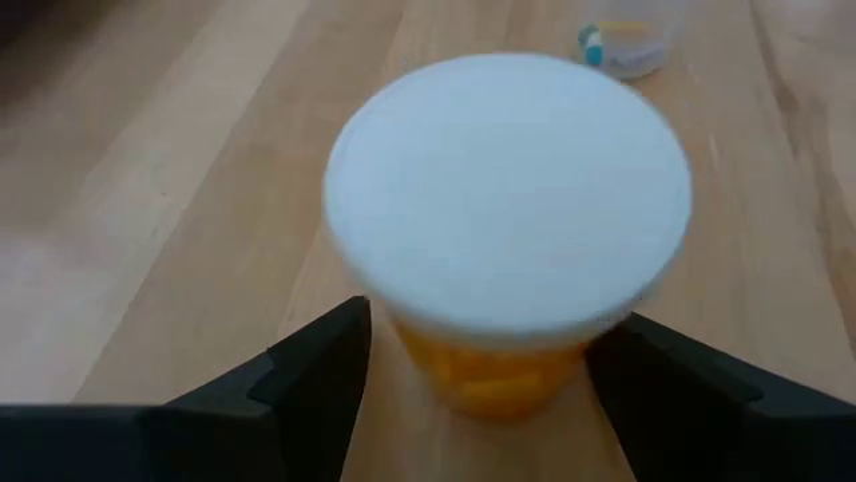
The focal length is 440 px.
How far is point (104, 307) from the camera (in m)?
0.12
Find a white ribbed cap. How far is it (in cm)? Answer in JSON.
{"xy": [510, 189], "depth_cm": 4.9}
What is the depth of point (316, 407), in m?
0.07
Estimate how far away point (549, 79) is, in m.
0.06
